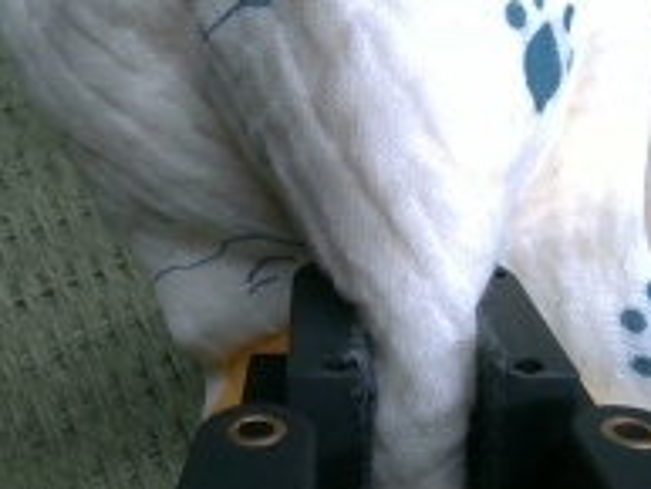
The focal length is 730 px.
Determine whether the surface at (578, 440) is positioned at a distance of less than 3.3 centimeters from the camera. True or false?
False
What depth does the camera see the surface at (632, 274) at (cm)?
About 11.3 centimeters
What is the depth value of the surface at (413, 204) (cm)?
About 8.4 centimeters
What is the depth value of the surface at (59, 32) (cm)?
About 9.5 centimeters
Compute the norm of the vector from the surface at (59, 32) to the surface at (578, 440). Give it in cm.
About 7.9 centimeters
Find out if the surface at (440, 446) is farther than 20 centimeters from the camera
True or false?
False
